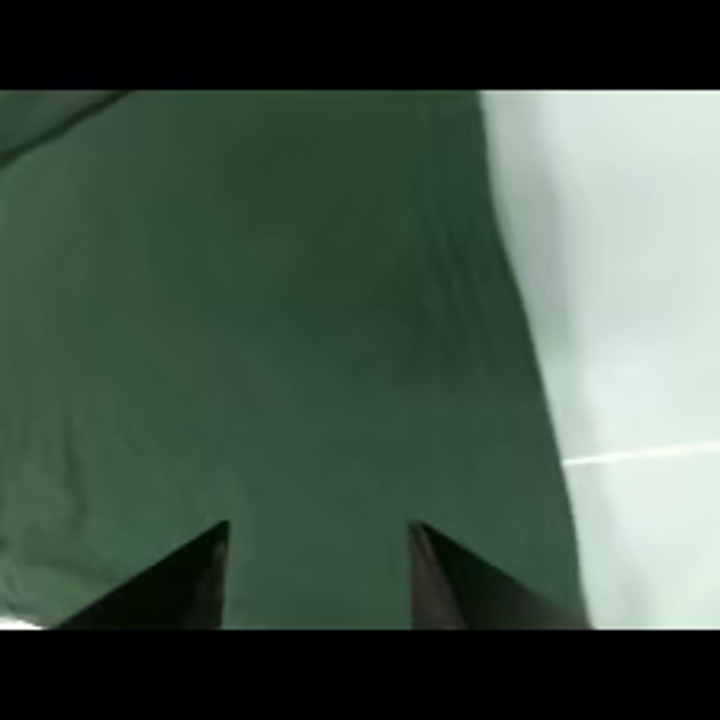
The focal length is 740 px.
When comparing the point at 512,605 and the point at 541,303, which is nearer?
the point at 512,605

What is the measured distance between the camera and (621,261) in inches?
7.41

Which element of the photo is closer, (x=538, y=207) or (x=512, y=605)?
(x=512, y=605)

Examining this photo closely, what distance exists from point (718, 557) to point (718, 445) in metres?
0.033

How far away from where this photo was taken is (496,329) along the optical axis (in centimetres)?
20.9

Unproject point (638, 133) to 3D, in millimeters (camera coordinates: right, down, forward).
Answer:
(78, -64, 178)

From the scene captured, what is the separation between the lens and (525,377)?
0.210m

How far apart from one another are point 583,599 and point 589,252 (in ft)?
0.337

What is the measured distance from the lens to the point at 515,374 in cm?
21.1

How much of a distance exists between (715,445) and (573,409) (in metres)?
0.035

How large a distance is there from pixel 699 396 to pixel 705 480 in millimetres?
23

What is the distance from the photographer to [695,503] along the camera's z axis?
0.197 meters

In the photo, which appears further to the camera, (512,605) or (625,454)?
(625,454)

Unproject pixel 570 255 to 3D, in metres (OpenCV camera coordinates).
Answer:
(0.068, -0.038, 0.195)

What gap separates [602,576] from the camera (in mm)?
215

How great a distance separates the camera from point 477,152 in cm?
19.4

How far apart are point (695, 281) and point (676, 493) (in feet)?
0.189

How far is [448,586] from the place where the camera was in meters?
0.158

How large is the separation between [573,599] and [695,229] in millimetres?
111

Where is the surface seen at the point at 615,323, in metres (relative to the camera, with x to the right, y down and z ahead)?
(0.079, -0.020, 0.193)

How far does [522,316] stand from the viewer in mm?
206
